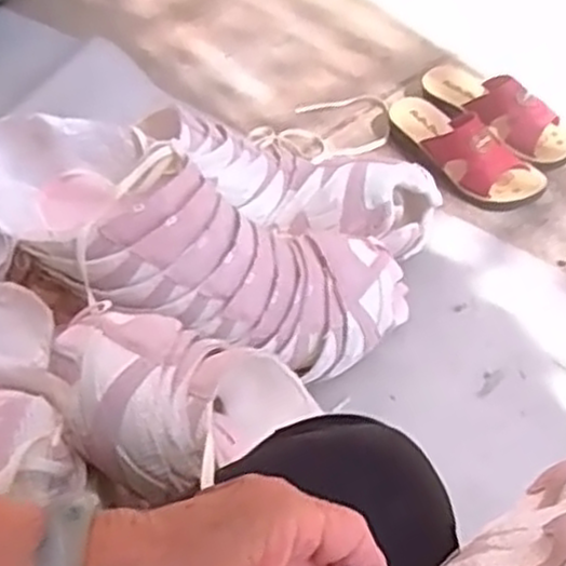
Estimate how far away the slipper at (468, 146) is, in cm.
99.9
